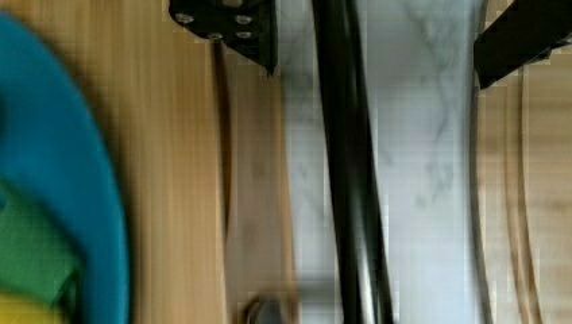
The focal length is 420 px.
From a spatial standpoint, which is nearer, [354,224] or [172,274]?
[172,274]

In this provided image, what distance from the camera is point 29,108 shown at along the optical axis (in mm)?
159

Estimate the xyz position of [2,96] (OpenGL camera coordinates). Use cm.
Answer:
(-11.4, 2.4, -16.3)

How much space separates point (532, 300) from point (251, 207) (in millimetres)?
164

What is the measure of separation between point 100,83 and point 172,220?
63 millimetres

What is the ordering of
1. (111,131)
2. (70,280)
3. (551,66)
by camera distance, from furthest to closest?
(551,66) → (111,131) → (70,280)

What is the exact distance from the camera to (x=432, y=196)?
0.261m

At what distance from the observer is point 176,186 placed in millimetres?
154

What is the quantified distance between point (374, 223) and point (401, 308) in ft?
0.343

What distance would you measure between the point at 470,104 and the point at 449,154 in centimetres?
3.4

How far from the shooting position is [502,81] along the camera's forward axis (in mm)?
245

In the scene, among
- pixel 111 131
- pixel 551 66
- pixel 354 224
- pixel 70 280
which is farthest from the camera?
pixel 551 66

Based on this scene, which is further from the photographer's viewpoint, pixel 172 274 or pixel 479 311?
pixel 479 311

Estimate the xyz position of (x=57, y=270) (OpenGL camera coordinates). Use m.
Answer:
(-0.075, -0.036, -0.134)

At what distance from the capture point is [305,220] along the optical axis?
0.276 m

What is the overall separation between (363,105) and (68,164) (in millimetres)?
123

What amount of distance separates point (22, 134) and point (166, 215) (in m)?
0.066

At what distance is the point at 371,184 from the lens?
0.610ft

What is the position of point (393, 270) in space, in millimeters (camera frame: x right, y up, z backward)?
(63, -71, -262)

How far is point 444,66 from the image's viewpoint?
0.881 feet

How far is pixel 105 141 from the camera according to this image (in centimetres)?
16.2

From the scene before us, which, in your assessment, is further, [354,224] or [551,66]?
[551,66]

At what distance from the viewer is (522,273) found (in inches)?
9.10
